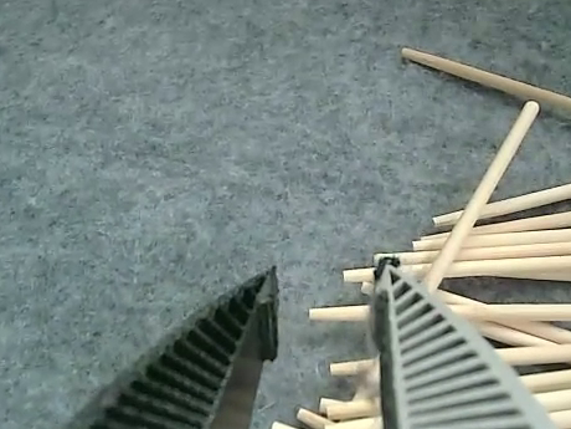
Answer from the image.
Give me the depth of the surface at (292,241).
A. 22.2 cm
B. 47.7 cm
A
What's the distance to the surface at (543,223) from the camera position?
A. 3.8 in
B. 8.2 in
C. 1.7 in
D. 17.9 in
B
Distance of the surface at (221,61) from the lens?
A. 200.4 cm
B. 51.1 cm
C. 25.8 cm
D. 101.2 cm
C
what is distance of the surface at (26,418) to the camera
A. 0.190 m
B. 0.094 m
A
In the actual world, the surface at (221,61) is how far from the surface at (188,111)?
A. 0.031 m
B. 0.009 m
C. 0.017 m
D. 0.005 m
A
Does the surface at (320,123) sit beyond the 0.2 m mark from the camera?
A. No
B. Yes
B
